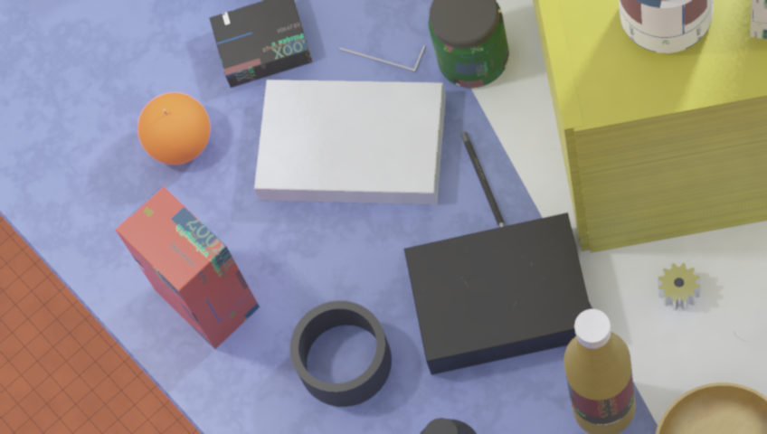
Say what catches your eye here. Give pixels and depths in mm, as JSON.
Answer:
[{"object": "pen", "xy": [482, 179], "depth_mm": 2178}]

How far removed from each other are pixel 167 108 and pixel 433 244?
1.002ft

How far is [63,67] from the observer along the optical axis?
7.550ft

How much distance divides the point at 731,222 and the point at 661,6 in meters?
0.373

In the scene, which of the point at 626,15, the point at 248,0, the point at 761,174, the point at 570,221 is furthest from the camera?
the point at 248,0

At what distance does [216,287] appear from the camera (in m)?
2.060

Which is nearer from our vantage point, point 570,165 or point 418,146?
point 570,165

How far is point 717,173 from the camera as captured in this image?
2.004 meters

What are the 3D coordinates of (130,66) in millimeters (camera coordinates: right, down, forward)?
(-266, -158, 2291)

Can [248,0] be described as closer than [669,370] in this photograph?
No

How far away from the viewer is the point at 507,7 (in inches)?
88.82

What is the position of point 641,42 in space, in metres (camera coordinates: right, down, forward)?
(0.223, -0.151, 1.883)

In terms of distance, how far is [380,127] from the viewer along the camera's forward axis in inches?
86.18

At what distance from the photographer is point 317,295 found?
2163mm

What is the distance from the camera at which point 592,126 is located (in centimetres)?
187.7

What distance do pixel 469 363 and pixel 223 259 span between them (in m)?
0.263

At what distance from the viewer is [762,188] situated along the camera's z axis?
2.053m

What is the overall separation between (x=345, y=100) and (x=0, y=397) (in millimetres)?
1120
